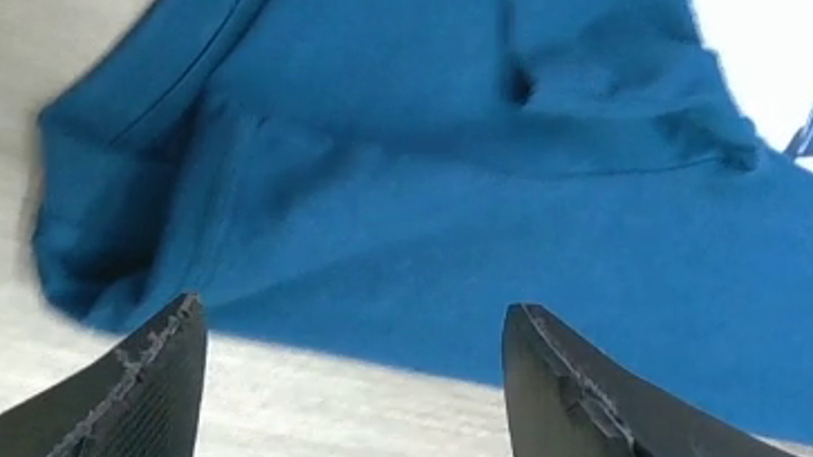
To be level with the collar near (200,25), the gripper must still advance 10 cm.
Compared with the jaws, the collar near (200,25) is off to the left.
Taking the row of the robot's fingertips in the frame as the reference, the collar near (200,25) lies above it.
